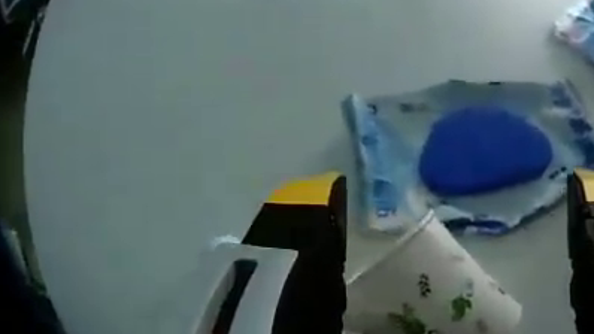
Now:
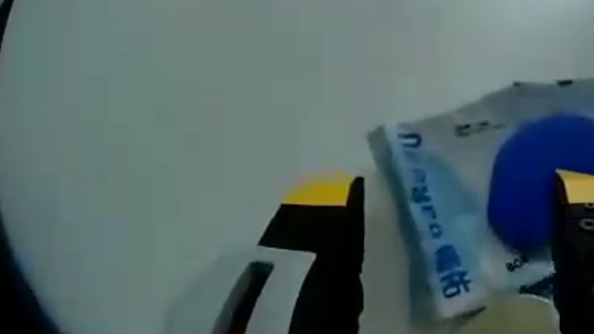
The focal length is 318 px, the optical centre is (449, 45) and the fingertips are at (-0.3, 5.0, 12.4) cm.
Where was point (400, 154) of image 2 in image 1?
[360, 115]
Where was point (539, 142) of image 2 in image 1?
[467, 124]
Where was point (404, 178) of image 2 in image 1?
[359, 127]
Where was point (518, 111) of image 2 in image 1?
[452, 100]
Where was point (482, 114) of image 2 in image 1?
[422, 98]
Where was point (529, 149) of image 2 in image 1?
[456, 127]
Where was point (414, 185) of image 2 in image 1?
[365, 134]
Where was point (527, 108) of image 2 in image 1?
[460, 99]
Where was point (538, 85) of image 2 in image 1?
[471, 84]
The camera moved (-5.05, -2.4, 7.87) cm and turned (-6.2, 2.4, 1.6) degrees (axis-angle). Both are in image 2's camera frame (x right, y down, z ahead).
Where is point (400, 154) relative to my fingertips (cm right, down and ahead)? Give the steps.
Match in image 1: (360, 115)
Lens distortion: small
Corrected for the turn = (360, 115) rotated by (6.2, -2.4, -1.6) degrees = (349, 83)
Shift in y = 83 - 154 = -71 px
Pixels from centre = 83 - 45 = 38 px
Depth = (focal length * move down - pixels from centre * move ahead) / shift = (318 * (-2.4) - 38 * 7.87) / (-71) = (-763.2 - 299.06) / (-71) = -1062.26 / (-71) = 15.0 cm
Right of the camera ~ -2.4 cm
Down from the camera ~ 5.4 cm
From the fingertips = (right, down, depth) - fingertips = (-2.4, 5.4, 15.0) - (-0.3, 5.0, 12.4) = (-2.1, 0.4, 2.6) cm
Between the fingers? no
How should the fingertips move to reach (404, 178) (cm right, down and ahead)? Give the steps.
Match in image 1: (359, 127)
Lens distortion: small
Corrected for the turn = (359, 127) rotated by (6.2, -2.4, -1.6) degrees = (348, 95)
Shift in y = 95 - 178 = -83 px
Pixels from centre = 95 - 45 = 50 px
Depth = (focal length * move down - pixels from centre * move ahead) / shift = (318 * (-2.4) - 50 * 7.87) / (-83) = (-763.2 - 393.5) / (-83) = -1156.7 / (-83) = 13.9 cm
Right of the camera ~ -2.1 cm
Down from the camera ~ 6.3 cm
From the fingertips = (right, down, depth) - fingertips = (-2.1, 6.3, 13.9) - (-0.3, 5.0, 12.4) = (-1.8, 1.3, 1.5) cm
Between the fingers? no
